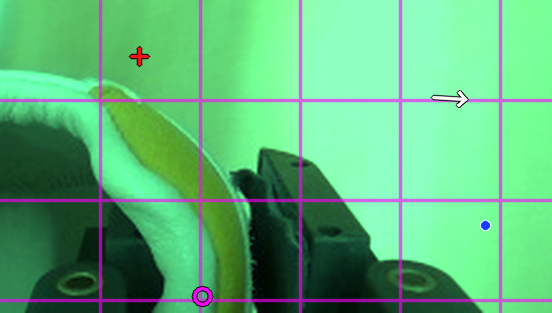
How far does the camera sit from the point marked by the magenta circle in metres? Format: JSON {"result_m": 0.080}
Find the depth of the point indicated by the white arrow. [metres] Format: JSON {"result_m": 0.191}
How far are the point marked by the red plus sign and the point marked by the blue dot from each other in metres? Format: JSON {"result_m": 0.124}
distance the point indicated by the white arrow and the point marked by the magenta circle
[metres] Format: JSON {"result_m": 0.137}
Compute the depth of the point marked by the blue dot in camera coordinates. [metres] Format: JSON {"result_m": 0.186}
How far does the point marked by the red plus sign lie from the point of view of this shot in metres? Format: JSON {"result_m": 0.180}
